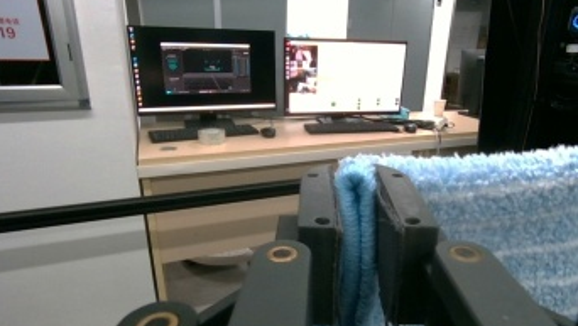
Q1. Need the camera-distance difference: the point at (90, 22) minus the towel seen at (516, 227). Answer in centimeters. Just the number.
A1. 96

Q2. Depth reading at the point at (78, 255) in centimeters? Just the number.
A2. 124

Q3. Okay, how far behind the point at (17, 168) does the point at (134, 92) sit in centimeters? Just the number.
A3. 44

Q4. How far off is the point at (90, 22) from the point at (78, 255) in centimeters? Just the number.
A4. 73

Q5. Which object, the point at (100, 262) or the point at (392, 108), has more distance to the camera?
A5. point at (392, 108)

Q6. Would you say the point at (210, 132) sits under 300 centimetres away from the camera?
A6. yes

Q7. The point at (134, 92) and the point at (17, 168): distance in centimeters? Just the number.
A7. 56

